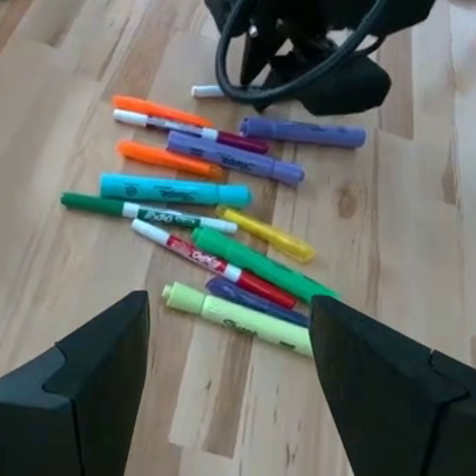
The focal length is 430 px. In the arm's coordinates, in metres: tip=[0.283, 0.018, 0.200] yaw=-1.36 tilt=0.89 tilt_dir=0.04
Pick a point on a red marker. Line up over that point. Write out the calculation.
Red marker: pixel (247, 282)
Spot straight below the gripper: (156, 421)
Gap right in the picture ≈ 0.063 m
Gap up in the picture ≈ 0.097 m
Picture right, in the arm's axes = (cos(yaw), sin(yaw)) = (cos(-1.36), sin(-1.36)) = (0.209, -0.978)
Picture up, in the arm's axes = (-sin(yaw), cos(yaw)) = (0.978, 0.209)
Move = gap right * picture right + gap up * picture up = 0.063 * (0.209, -0.978) + 0.097 * (0.978, 0.209) = (0.108, -0.041) m
Goal = tip + move = (0.283, 0.018) + (0.108, -0.041) = (0.391, -0.023) m
Distance to move = sqrt(0.108^2 + (-0.041)^2) = 0.116 m
Lined up to begin with (within 0.02 m)? 0.116 >= 0.02, so no
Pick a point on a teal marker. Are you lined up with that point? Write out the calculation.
Teal marker: pixel (74, 200)
Spot straight below the gripper: (156, 421)
Gap right in the picture ≈ -0.071 m
Gap up in the picture ≈ 0.152 m
Picture right, in the arm's axes = (cos(yaw), sin(yaw)) = (cos(-1.36), sin(-1.36)) = (0.209, -0.978)
Picture up, in the arm's axes = (-sin(yaw), cos(yaw)) = (0.978, 0.209)
Move = gap right * picture right + gap up * picture up = -0.071 * (0.209, -0.978) + 0.152 * (0.978, 0.209) = (0.134, 0.101) m
Goal = tip + move = (0.283, 0.018) + (0.134, 0.101) = (0.417, 0.119) m
Distance to move = sqrt(0.134^2 + 0.101^2) = 0.168 m
Lined up (within 0.02 m)? 0.168 >= 0.02, so no
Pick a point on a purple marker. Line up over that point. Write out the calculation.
Purple marker: pixel (230, 158)
Spot straight below the gripper: (156, 421)
Gap right in the picture ≈ 0.050 m
Gap up in the picture ≈ 0.206 m
Picture right, in the arm's axes = (cos(yaw), sin(yaw)) = (cos(-1.36), sin(-1.36)) = (0.209, -0.978)
Picture up, in the arm's axes = (-sin(yaw), cos(yaw)) = (0.978, 0.209)
Move = gap right * picture right + gap up * picture up = 0.050 * (0.209, -0.978) + 0.206 * (0.978, 0.209) = (0.212, -0.006) m
Goal = tip + move = (0.283, 0.018) + (0.212, -0.006) = (0.495, 0.012) m
Distance to move = sqrt(0.212^2 + (-0.006)^2) = 0.212 m
Lined up to begin with (within 0.02 m)? 0.212 >= 0.02, so no
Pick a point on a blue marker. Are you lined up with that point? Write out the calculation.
Blue marker: pixel (134, 187)
Spot straight below the gripper: (156, 421)
Gap right in the picture ≈ -0.028 m
Gap up in the picture ≈ 0.166 m
Picture right, in the arm's axes = (cos(yaw), sin(yaw)) = (cos(-1.36), sin(-1.36)) = (0.209, -0.978)
Picture up, in the arm's axes = (-sin(yaw), cos(yaw)) = (0.978, 0.209)
Move = gap right * picture right + gap up * picture up = -0.028 * (0.209, -0.978) + 0.166 * (0.978, 0.209) = (0.156, 0.062) m
Goal = tip + move = (0.283, 0.018) + (0.156, 0.062) = (0.439, 0.080) m
Distance to move = sqrt(0.156^2 + 0.062^2) = 0.168 m
Lined up (within 0.02 m)? 0.168 >= 0.02, so no
